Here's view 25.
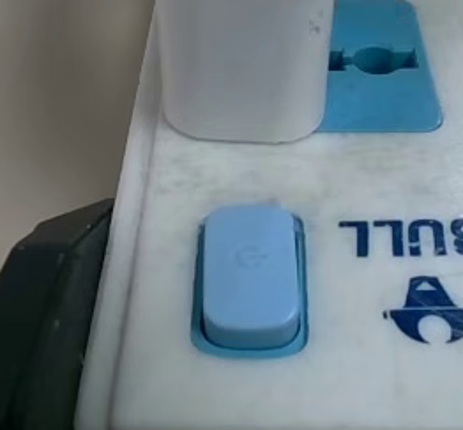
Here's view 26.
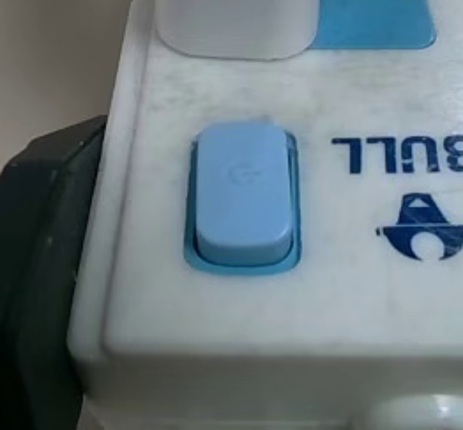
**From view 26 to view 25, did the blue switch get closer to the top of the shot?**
no

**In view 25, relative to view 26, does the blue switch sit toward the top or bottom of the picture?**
bottom

